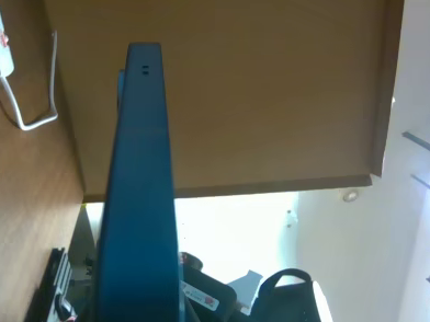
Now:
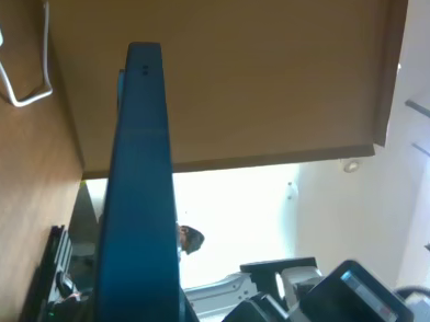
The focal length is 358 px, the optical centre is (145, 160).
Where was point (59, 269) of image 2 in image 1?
[58, 292]
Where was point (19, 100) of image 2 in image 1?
[26, 124]
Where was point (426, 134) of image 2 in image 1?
[424, 165]
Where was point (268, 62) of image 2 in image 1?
[266, 93]
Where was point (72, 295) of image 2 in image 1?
[70, 318]
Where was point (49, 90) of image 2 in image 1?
[55, 115]
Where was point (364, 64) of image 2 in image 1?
[359, 96]
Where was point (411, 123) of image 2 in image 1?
[409, 154]
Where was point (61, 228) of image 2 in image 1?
[61, 250]
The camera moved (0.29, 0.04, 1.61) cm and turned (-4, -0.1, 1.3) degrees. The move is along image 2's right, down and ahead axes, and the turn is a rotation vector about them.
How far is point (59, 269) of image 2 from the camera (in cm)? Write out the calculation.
Match in image 1: (58, 292)
Lens distortion: small
Without the rotation = (58, 292) rotated by (4, 0.1, -1.3) degrees = (63, 266)
Parallax in x = 63 - 59 = 4 px, too small to triangulate
Depth by eye: about 59.4 cm
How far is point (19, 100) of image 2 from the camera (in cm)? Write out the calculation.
Match in image 1: (26, 124)
Lens distortion: small
Without the rotation = (26, 124) rotated by (4, 0.1, -1.3) degrees = (25, 101)
Parallax in x = 25 - 19 = 6 px, too small to triangulate
Depth by eye: about 58.3 cm
